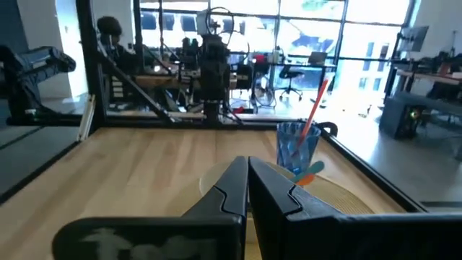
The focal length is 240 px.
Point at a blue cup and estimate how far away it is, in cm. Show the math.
Pixel: (296, 162)
Endpoints: (277, 147), (314, 149)
Size in pixels = sqrt((314 - 277)**2 + (149 - 147)**2) = 37 px
True size ~ 7.3 cm
Distance from the camera = focal length * true size / size in pixels = 240 * 7.3 / 37 = 47.4 cm
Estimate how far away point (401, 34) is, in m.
3.498
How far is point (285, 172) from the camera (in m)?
0.424
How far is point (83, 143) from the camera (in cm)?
64.0
